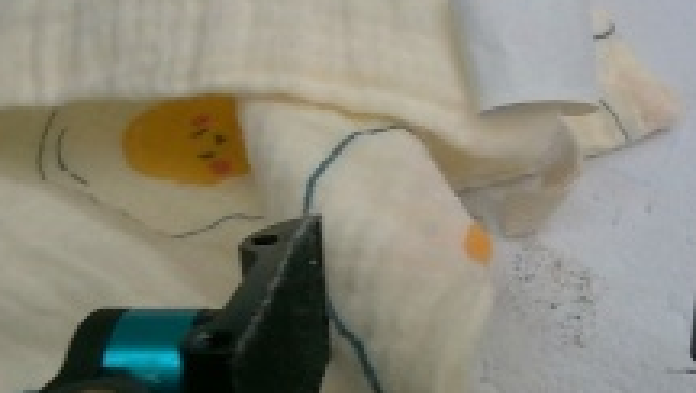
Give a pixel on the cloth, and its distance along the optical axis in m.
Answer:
[159,14], 0.134 m

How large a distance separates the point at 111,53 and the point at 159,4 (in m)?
0.012

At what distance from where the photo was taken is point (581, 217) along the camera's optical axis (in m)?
0.167

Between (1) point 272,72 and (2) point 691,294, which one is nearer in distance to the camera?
(1) point 272,72

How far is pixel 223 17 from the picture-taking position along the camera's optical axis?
12.8 centimetres

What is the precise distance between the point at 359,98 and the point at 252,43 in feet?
0.068

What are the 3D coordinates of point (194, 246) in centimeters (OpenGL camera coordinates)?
(-2.9, -1.0, -14.2)

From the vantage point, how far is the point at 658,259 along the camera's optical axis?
158 millimetres

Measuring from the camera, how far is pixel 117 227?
14.5 centimetres

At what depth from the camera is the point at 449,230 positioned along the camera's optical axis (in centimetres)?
10.2

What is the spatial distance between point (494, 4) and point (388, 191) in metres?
0.049

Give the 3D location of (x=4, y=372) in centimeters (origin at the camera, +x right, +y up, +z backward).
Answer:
(-5.7, -3.0, -12.5)

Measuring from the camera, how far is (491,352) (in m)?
0.146

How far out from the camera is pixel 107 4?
14.1cm

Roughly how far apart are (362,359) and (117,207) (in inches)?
3.13

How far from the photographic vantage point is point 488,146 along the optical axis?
127 millimetres

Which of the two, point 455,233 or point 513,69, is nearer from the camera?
point 455,233
